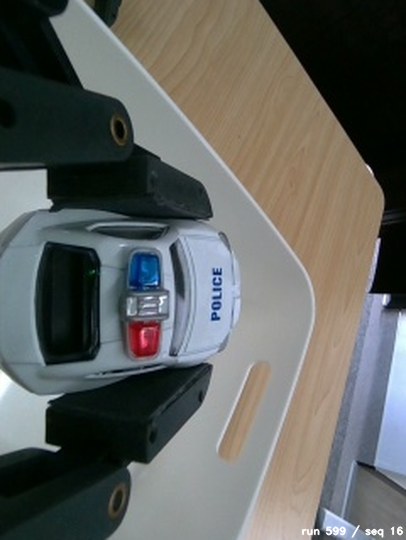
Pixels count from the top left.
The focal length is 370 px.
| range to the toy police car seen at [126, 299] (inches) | 3 |
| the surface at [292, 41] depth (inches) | 46 |
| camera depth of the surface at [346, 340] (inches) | 19 |
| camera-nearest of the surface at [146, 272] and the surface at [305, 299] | surface at [146, 272] |
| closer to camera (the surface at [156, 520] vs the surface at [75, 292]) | surface at [75, 292] |
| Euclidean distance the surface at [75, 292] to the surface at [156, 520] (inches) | 8 |
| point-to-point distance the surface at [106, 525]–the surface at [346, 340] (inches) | 18 |
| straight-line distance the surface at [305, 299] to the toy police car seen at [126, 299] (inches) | 8 |
